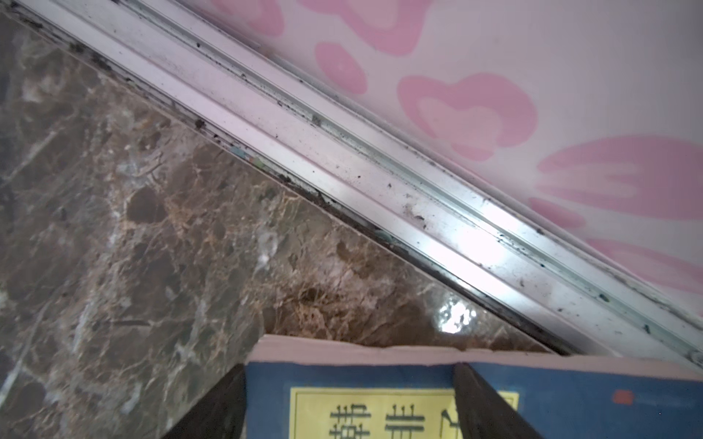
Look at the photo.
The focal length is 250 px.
Operator: For my depth test, please say which of pixel (435,175) and pixel (220,401) is the farther object.
Robot: Pixel (435,175) is the more distant one.
Operator: What depth does the camera see pixel (443,344) at? Round it.
Robot: I'd estimate 0.11 m.
Operator: Please tell me whether pixel (300,373) or pixel (259,42) is farther from the camera.
Robot: Pixel (259,42) is the more distant one.
Operator: Between pixel (443,344) and pixel (530,408), what's the distance? Round it.
Robot: Best guess: 0.04 m.
Operator: Does pixel (530,408) sit beyond the 0.04 m mark from the camera? Write 1 for yes and 0 for no.
Robot: 1
Operator: Please tell me the depth of pixel (594,379) as seen from the camera. Round it.
Robot: Looks like 0.10 m.
Operator: How far do you reckon pixel (594,379) is from pixel (259,42)? Round it.
Robot: Roughly 0.22 m.
